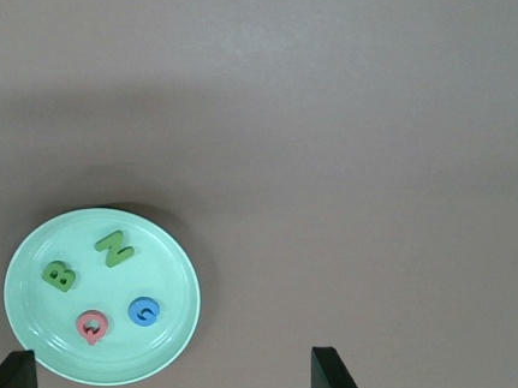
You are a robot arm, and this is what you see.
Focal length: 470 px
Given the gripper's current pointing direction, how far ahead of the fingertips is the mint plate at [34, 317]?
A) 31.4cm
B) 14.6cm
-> A
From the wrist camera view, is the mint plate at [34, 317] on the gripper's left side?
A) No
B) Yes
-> B
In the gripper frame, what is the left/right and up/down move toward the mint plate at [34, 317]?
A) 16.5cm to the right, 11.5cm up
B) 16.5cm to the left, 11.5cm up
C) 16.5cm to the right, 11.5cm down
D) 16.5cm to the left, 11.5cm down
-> D
